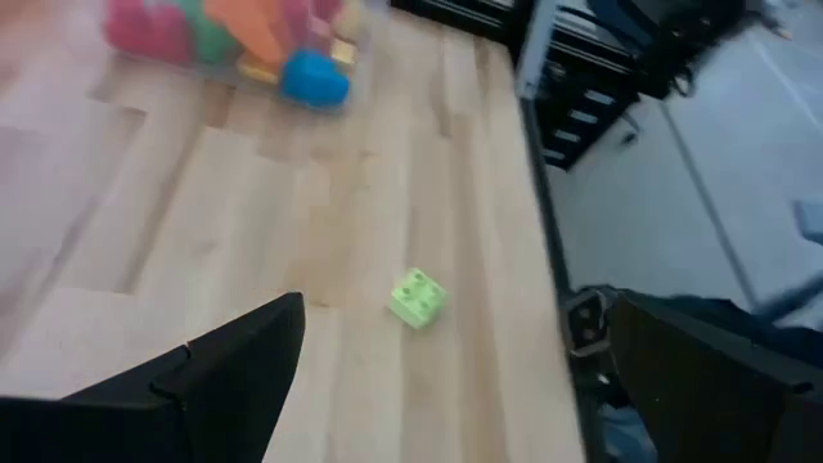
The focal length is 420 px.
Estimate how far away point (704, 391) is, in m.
0.073
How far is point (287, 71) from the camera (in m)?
0.364
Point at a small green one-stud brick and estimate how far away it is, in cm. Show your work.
Position in the image: (418, 296)
Endpoints: (402, 318), (433, 280)
Size in pixels = sqrt((433 - 402)^2 + (318 - 280)^2) = 49 px
Actual size ≈ 3.6 cm
Distance = focal length * actual size / size in pixels = 420 * 3.6 / 49 = 30.9 cm
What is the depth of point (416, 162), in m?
0.402
